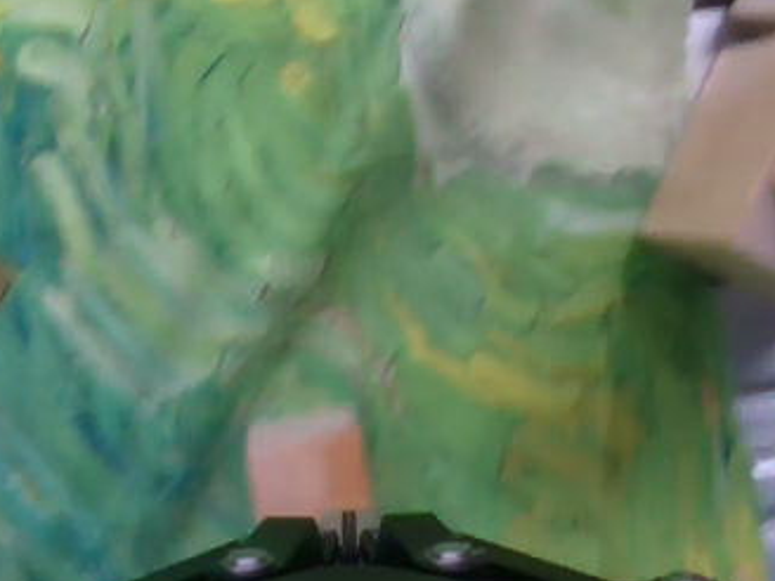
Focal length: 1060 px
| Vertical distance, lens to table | 31 centimeters |
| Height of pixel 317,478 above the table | 3 centimeters |
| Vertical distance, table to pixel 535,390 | 0 centimeters |
